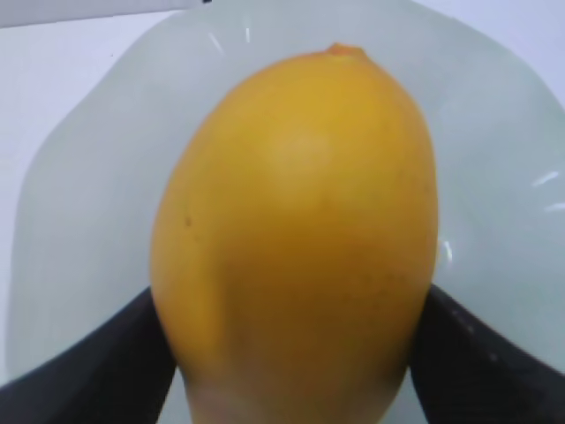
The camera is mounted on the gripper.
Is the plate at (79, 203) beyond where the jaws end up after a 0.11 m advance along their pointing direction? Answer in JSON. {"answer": false}
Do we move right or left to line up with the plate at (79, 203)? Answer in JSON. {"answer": "left"}
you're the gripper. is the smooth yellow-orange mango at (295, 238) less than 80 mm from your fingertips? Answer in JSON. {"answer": true}
